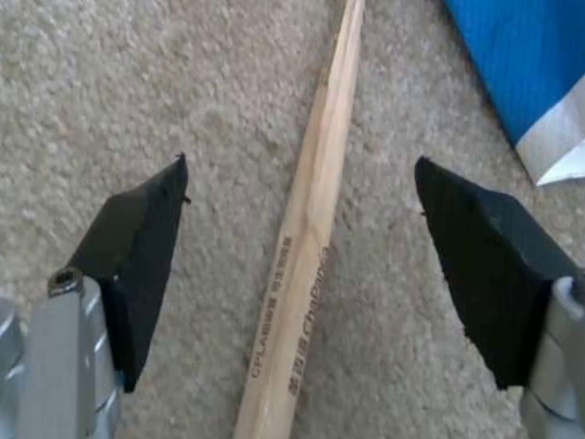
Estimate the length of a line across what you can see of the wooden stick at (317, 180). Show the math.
True size ≈ 1.6 cm
Edges: (295, 175), (338, 185)
Apparent size = √((338 − 295)² + (185 − 175)²) = 44 px
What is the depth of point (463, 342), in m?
0.142
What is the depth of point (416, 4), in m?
0.197
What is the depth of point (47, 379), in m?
0.062
